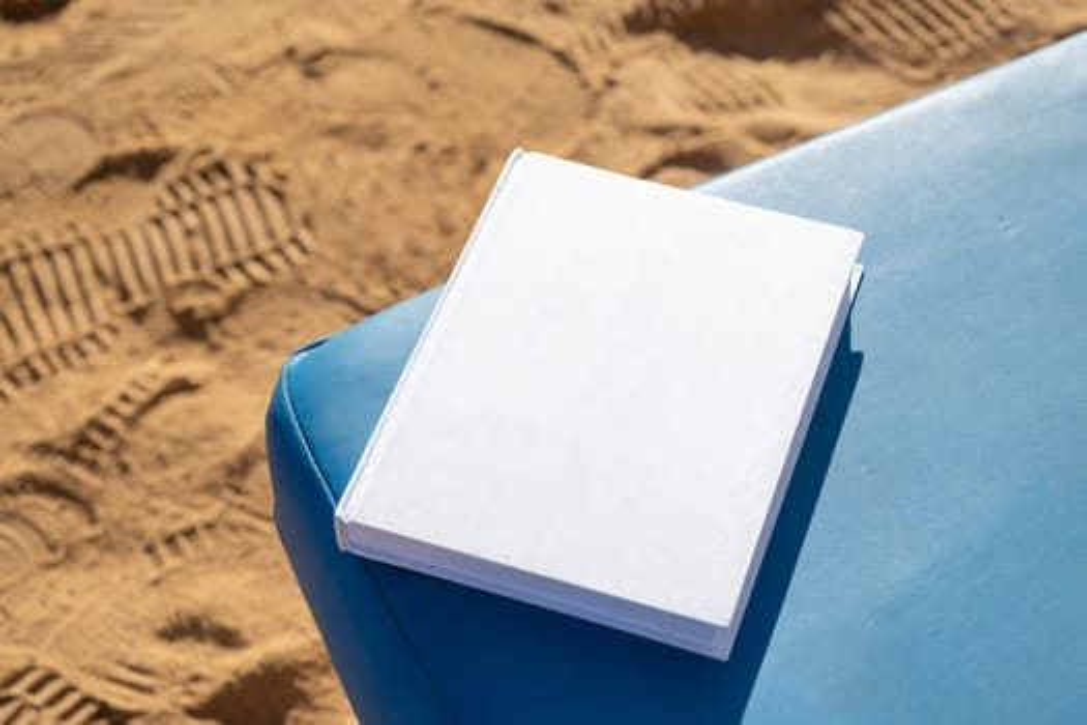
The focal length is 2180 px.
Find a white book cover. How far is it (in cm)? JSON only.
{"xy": [605, 400], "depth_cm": 94.8}
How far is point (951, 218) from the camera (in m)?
1.022
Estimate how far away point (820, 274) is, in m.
0.974
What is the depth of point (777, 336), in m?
0.959
